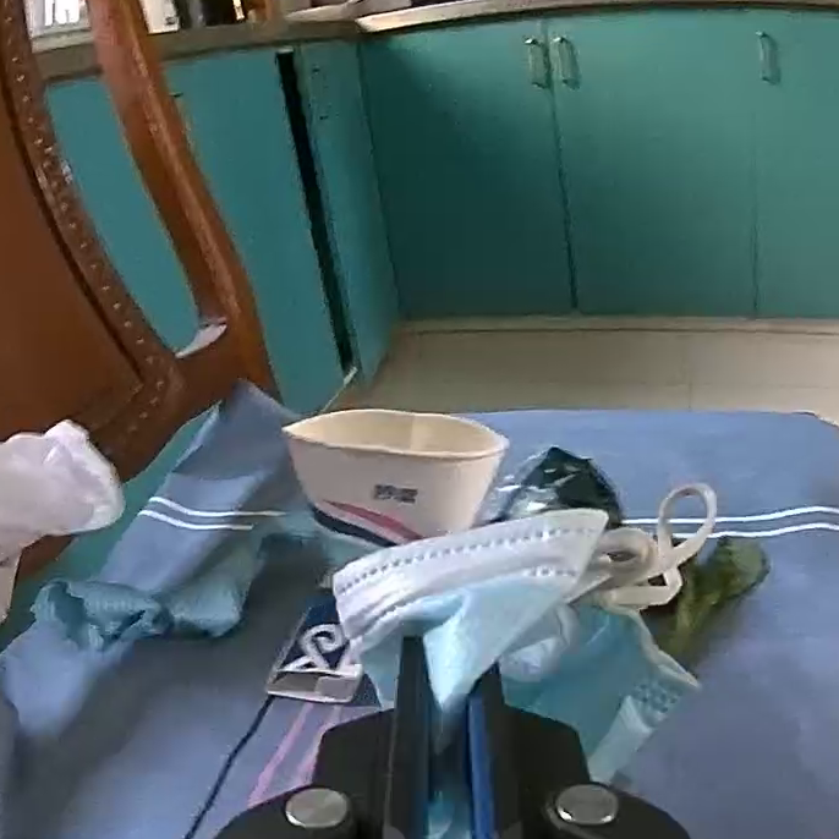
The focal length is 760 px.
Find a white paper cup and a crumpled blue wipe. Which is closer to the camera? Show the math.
White paper cup: pixel (395, 472), depth ≈ 31.0 cm
Crumpled blue wipe: pixel (131, 612), depth ≈ 36.6 cm
Compare the depths: 31.0 < 36.6
Closer: white paper cup
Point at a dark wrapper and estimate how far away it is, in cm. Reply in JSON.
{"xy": [554, 478], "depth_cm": 33.6}
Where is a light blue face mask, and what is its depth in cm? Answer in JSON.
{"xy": [498, 595], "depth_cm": 11.8}
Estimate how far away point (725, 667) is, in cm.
29.5
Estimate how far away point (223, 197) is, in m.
1.090
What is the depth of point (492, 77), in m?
1.470
